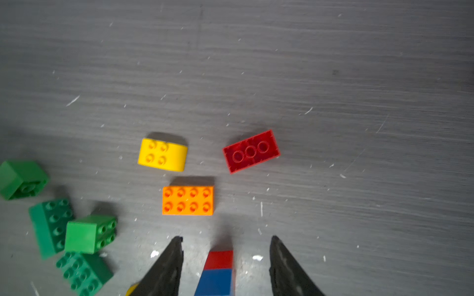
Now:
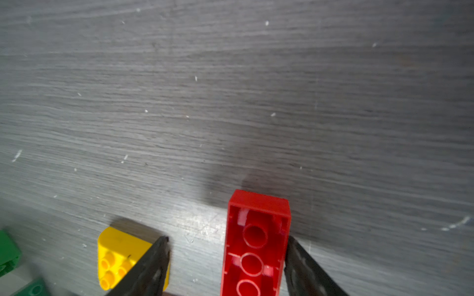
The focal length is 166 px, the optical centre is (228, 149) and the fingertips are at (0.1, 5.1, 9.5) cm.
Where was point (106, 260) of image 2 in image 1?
[152, 144]
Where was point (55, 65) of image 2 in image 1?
[122, 48]
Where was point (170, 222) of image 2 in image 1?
[190, 130]
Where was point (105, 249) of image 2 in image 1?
[150, 140]
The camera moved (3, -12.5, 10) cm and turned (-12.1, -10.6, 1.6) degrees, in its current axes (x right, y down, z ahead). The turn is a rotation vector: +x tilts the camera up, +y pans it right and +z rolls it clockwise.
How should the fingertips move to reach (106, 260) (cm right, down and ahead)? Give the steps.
Match in image 1: (152, 144)
Lens distortion: small
With the camera's turn undone = (152, 144) rotated by (12.1, 10.6, -1.6) degrees = (185, 111)
Parallax in y = 111 - 260 = -149 px
Pixels from centre = 111 - 149 = -38 px
Depth = (focal length · move down - pixels from centre · move ahead) / parallax = (166 · (-12.5) - (-38) · 10) / (-149) = (-2075 - (-380)) / (-149) = -1695 / (-149) = 11.4 cm
Right of the camera ≈ -8.4 cm
Down from the camera ≈ 7.2 cm
From the fingertips = (right, down, depth) - fingertips = (-8.4, 7.2, 11.4) - (0.1, 5.1, 9.5) = (-8.5, 2.1, 1.9) cm
Is that point where the fingertips would close? no
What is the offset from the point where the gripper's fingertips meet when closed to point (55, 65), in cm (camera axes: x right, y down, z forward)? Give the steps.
Match in image 1: (122, 48)
Lens distortion: small
With the camera's turn undone = (122, 48) rotated by (12.1, 10.6, -1.6) degrees = (145, 10)
Parallax in x = 145 - 55 = 90 px
Pixels from centre = 145 - 228 = -83 px
Depth = (focal length · move right - pixels from centre · move ahead) / parallax = (166 · 3 - (-83) · 10) / 90 = (498 - (-830)) / 90 = 1328 / 90 = 14.8 cm
Right of the camera ≈ -15.5 cm
Down from the camera ≈ -7.0 cm
From the fingertips = (right, down, depth) - fingertips = (-15.5, -7.0, 14.8) - (0.1, 5.1, 9.5) = (-15.6, -12.1, 5.3) cm
Is that point where the fingertips would close? no
